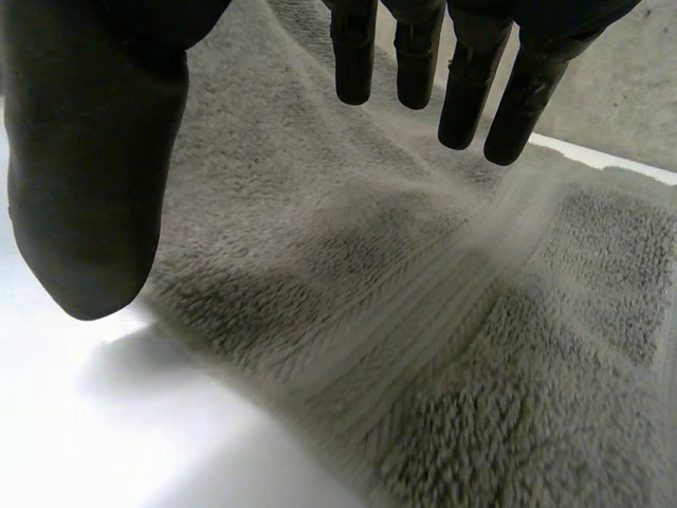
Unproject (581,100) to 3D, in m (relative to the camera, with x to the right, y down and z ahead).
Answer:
(0.309, -0.188, 0.517)

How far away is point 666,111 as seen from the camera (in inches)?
18.47

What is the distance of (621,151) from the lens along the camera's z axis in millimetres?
506

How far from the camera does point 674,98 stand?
46.3 centimetres

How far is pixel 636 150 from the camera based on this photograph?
1.628 feet

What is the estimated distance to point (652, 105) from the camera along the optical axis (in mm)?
476

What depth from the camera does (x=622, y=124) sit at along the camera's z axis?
0.50 m

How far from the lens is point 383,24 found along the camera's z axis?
65.2 cm

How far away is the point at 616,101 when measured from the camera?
0.50m

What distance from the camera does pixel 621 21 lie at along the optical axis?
47.1cm

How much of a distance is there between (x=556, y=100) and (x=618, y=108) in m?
0.07

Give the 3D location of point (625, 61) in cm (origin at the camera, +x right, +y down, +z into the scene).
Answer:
(33.8, -21.9, 47.9)

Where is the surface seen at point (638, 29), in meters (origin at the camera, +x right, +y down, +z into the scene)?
(0.341, -0.249, 0.464)
